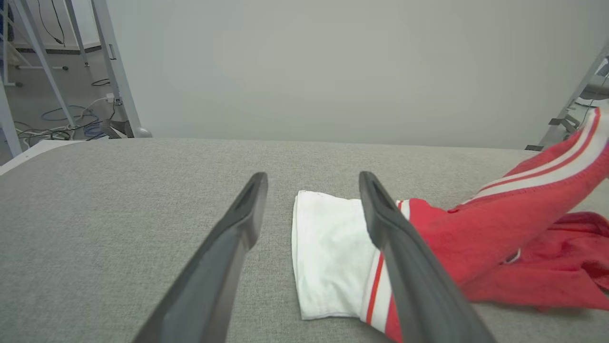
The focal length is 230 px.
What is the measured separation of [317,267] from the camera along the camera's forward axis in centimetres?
20.0

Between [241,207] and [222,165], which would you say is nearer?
[241,207]

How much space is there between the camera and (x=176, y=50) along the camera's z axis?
526 mm

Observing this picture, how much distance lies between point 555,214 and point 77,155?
548 mm

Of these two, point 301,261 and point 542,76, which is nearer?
point 301,261

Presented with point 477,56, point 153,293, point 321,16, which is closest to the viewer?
point 153,293

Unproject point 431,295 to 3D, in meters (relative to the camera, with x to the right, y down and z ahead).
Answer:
(0.031, 0.032, 0.055)

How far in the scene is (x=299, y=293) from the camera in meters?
0.182

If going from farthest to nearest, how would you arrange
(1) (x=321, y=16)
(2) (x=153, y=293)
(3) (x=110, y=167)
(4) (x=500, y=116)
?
(4) (x=500, y=116), (1) (x=321, y=16), (3) (x=110, y=167), (2) (x=153, y=293)

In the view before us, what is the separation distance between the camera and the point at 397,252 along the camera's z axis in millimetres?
68

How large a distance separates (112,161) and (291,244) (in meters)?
0.279

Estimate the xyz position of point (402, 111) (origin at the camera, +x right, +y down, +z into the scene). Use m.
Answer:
(0.265, -0.142, 0.624)

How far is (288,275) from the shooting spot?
0.195 meters

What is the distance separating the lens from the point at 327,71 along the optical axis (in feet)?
1.844

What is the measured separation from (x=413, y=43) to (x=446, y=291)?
60.7 cm

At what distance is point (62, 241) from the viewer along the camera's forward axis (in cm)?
20.1

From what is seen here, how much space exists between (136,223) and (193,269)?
0.216m

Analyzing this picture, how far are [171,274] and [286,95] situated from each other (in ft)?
1.605

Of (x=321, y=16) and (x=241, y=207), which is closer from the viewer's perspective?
(x=241, y=207)

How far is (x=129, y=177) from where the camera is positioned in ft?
0.927

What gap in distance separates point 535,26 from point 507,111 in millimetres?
216

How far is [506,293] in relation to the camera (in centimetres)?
17.9

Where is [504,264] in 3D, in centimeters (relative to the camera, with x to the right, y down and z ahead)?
(16.8, 8.5, 18.7)
